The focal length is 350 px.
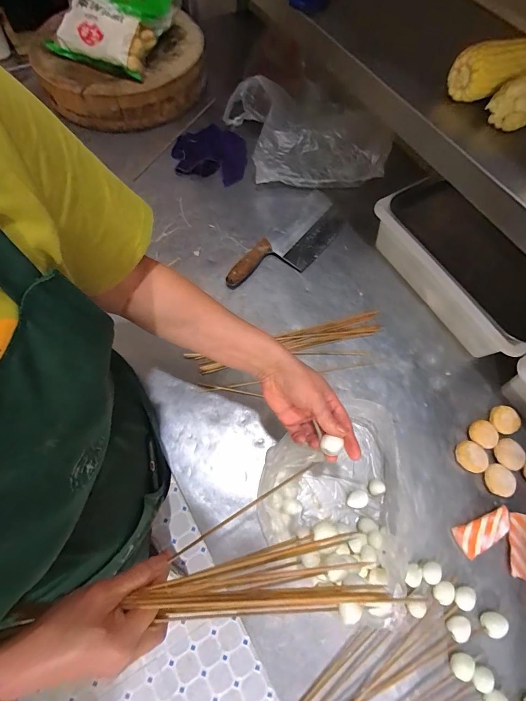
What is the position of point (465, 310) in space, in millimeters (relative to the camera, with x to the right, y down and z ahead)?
(325, -65, 561)

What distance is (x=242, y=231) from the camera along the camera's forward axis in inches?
26.69

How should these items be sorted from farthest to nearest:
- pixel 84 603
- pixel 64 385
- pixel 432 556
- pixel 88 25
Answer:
pixel 88 25
pixel 432 556
pixel 84 603
pixel 64 385

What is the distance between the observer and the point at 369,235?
764 millimetres

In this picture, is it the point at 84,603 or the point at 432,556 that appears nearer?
the point at 84,603

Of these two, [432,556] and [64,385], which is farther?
[432,556]

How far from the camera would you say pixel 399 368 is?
59.9cm

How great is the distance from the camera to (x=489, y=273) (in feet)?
1.971

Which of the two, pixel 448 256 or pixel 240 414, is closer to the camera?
pixel 240 414

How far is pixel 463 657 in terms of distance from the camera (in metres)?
0.431

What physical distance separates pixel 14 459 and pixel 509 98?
590mm

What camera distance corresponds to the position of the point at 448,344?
2.006 ft

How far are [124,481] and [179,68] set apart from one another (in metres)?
0.750

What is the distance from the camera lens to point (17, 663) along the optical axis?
0.788 ft

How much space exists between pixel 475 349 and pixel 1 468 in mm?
644

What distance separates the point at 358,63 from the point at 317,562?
61.1cm

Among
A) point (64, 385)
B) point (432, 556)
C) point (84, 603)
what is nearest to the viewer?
point (64, 385)

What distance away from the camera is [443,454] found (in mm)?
545

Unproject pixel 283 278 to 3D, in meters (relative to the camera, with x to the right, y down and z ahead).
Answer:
(0.038, -0.137, 0.656)

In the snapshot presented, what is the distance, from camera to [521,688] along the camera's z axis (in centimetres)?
42.2

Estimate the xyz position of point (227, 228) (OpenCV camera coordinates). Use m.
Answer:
(-0.069, -0.240, 0.679)

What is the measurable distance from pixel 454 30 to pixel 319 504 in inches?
26.49

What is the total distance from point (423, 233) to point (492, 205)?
0.707ft
